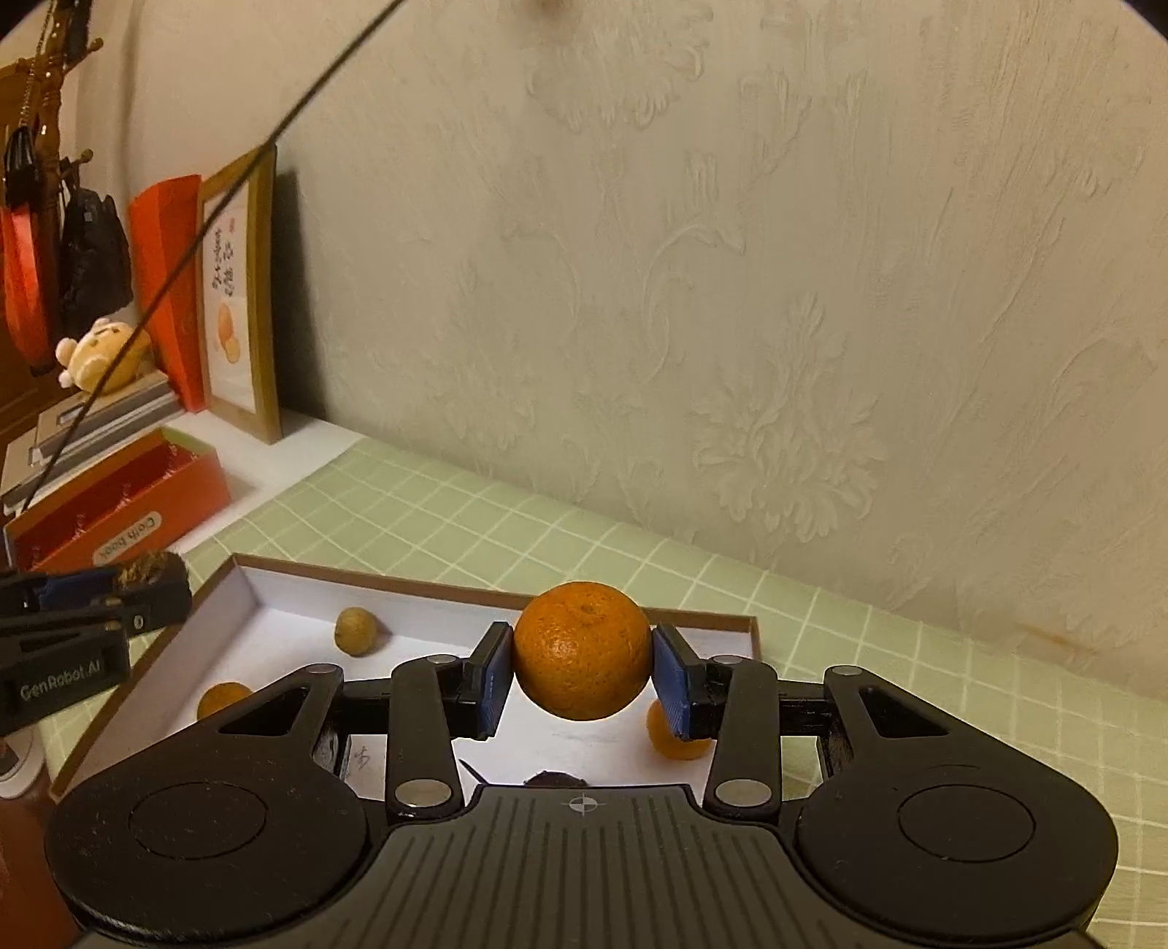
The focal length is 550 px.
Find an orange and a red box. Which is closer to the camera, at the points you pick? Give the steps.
Orange: at (582, 654), depth: about 12.7 cm
Red box: at (152, 492), depth: about 37.4 cm
Comparison: 12.7 < 37.4
Closer: orange
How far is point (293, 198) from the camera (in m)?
0.49
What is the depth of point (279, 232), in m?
0.53
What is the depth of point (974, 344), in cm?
23.9
